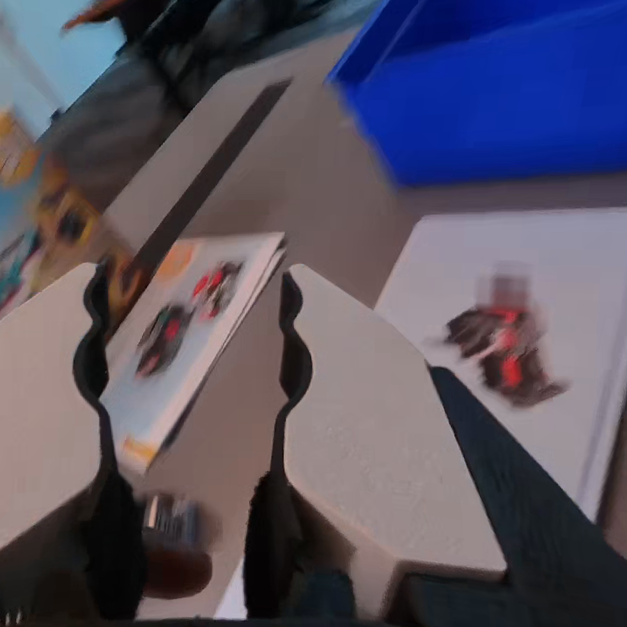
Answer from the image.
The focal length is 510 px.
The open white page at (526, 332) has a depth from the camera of 11.3 inches.
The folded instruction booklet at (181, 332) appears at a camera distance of 15.4 inches.
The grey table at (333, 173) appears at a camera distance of 18.3 inches.
